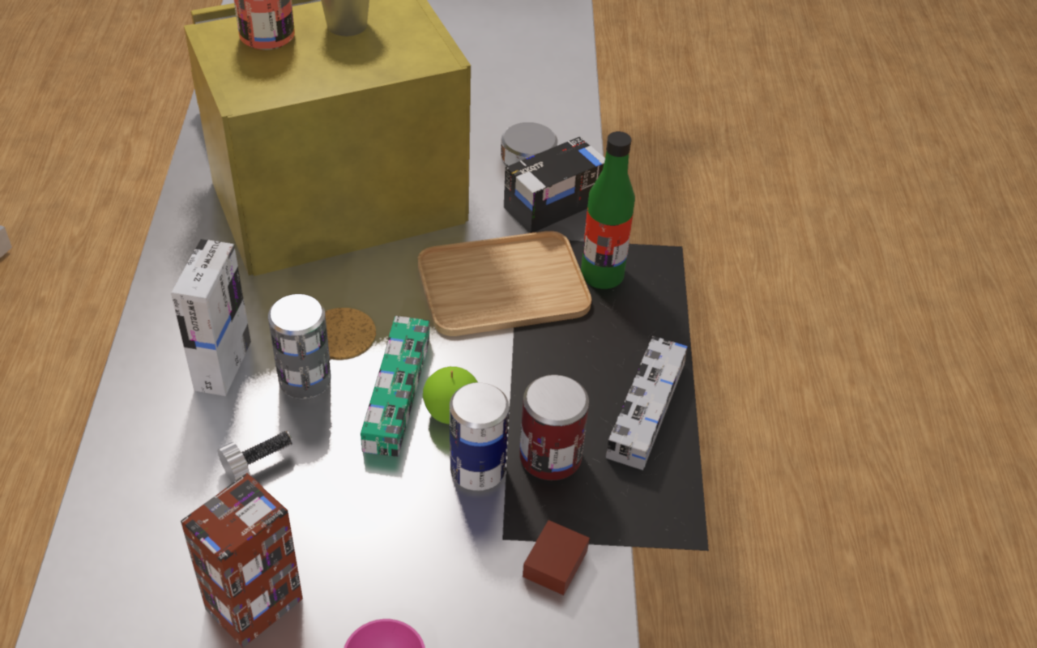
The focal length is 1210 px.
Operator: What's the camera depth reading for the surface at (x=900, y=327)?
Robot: 2.58 m
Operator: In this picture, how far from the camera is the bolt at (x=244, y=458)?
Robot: 1.36 m
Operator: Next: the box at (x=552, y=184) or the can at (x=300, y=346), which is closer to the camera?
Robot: the can
